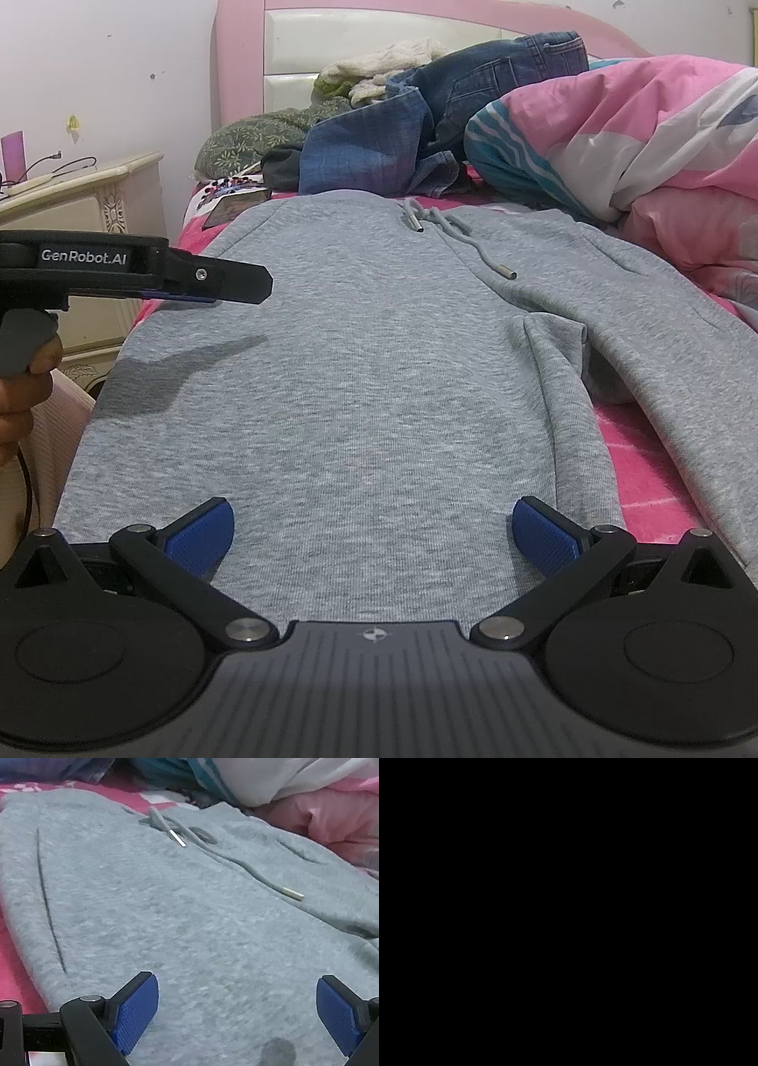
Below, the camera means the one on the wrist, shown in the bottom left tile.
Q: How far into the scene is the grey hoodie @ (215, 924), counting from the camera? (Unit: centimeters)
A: Around 22.8 centimeters.
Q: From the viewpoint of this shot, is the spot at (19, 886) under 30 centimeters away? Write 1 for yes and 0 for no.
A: 1
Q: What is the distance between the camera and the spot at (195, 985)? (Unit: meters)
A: The depth is 0.181 meters.
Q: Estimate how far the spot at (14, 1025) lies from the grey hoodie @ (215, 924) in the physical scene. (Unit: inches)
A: Somewhere around 6.2 inches.
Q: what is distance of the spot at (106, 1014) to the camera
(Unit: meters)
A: 0.098 meters or so.
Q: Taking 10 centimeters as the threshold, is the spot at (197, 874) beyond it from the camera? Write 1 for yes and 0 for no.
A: 1
